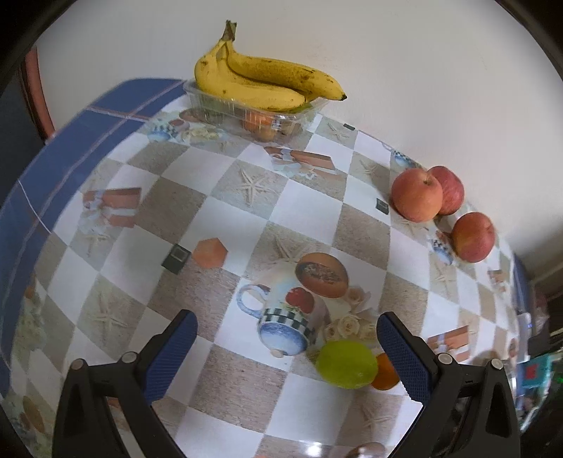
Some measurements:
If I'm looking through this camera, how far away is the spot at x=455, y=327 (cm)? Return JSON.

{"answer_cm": 19.6}

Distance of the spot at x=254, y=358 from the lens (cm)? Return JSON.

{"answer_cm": 15.5}

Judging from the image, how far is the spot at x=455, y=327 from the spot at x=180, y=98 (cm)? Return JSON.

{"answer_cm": 54.0}

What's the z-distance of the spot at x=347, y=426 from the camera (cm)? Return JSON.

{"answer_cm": 13.9}

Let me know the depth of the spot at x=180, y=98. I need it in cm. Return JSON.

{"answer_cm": 27.6}

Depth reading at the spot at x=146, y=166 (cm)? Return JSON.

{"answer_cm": 20.4}

